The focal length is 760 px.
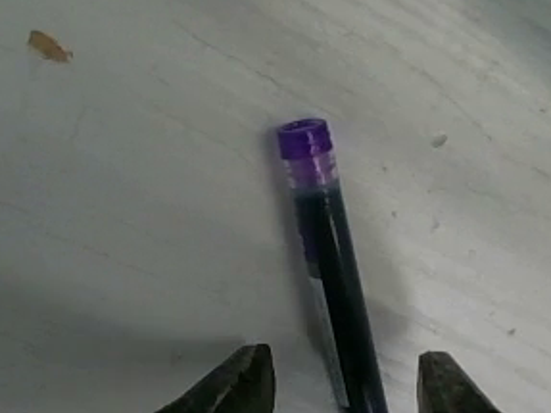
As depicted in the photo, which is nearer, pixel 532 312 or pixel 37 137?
pixel 37 137

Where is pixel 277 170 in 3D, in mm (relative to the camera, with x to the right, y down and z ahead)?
(1, -7, 144)

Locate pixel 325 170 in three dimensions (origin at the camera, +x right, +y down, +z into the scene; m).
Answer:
(0.009, -0.006, 0.138)

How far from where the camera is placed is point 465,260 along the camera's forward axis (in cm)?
15.3

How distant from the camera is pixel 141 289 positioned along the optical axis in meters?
0.148

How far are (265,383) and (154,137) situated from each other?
51mm

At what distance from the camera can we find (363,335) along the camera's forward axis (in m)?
0.150

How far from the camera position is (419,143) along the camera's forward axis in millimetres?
145

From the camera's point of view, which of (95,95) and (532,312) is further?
(532,312)

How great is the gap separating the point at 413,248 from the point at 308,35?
4.7 cm

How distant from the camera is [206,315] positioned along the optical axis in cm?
15.1

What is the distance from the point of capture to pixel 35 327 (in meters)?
0.149

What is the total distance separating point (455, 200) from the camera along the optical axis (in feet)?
0.490

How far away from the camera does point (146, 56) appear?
0.446ft

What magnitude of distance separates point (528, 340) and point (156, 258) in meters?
0.082

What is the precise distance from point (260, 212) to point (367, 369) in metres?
0.039

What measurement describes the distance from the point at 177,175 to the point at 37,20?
3.4 centimetres

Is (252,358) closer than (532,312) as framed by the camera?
Yes

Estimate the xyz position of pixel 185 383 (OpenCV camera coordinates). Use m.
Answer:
(-0.018, 0.036, 0.155)

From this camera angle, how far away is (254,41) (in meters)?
0.137

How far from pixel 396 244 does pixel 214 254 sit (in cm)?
3.6
